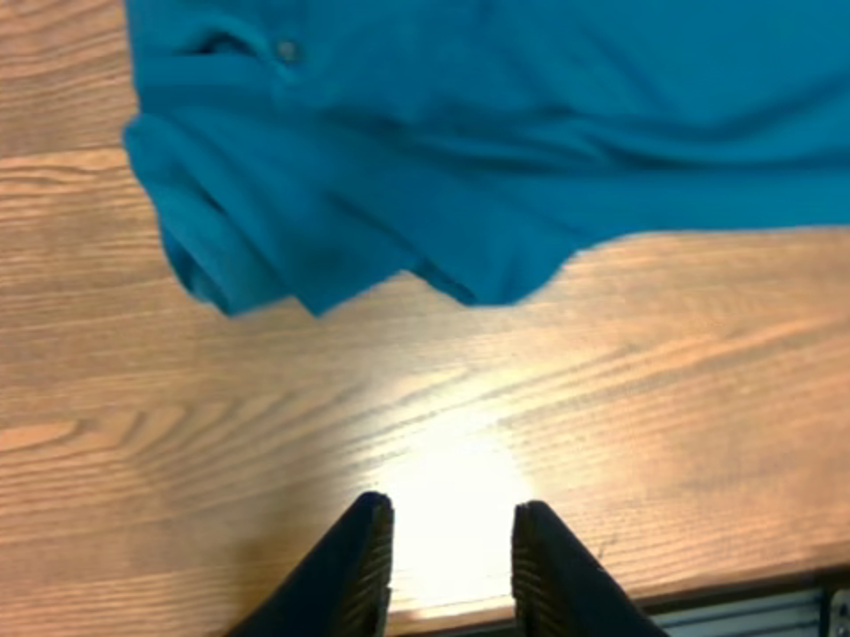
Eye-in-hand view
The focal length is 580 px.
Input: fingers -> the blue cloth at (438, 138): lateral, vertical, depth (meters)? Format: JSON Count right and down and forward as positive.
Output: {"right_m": -0.011, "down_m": -0.019, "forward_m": 0.276}
